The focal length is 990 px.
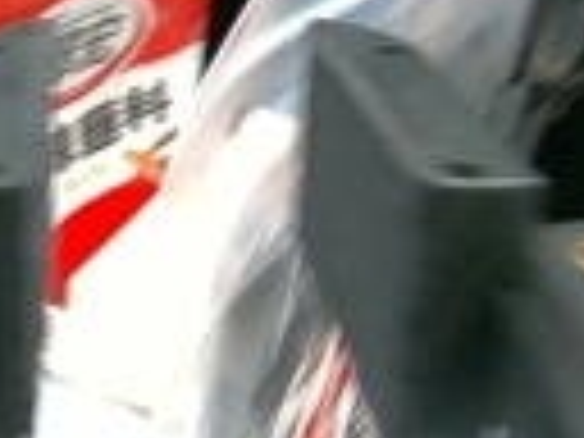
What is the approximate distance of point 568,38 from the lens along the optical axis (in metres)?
0.27

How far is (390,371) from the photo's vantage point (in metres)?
0.09

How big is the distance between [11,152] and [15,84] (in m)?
0.02

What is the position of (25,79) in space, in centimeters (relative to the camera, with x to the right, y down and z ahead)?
(-2.8, -1.5, 10.2)

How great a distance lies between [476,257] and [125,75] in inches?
15.64

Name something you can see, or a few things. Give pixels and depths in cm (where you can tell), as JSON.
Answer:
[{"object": "red packet", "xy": [102, 93], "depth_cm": 45.7}, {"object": "bag", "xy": [257, 330]}]

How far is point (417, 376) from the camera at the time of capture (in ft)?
0.29

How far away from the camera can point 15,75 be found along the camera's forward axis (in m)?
0.10

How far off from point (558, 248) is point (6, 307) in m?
0.05

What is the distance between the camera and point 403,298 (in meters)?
0.09

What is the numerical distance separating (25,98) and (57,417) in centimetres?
37.7

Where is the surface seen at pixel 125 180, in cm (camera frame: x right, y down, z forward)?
(-8.5, -1.9, 49.3)

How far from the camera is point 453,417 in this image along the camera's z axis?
3.55 inches

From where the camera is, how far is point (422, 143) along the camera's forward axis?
0.279ft

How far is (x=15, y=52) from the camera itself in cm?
11.0
